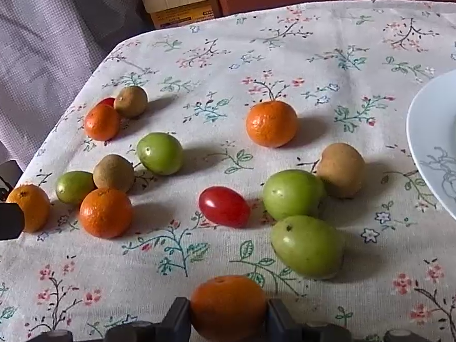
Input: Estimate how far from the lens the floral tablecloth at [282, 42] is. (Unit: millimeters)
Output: 334 mm
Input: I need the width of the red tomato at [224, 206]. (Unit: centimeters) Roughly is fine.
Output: 2 cm
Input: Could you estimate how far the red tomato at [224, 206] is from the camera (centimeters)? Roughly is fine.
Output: 20 cm
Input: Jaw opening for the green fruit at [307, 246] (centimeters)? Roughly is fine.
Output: 3 cm
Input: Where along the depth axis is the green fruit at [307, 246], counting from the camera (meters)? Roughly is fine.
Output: 0.17 m
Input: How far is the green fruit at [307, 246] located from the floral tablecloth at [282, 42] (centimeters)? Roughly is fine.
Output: 25 cm
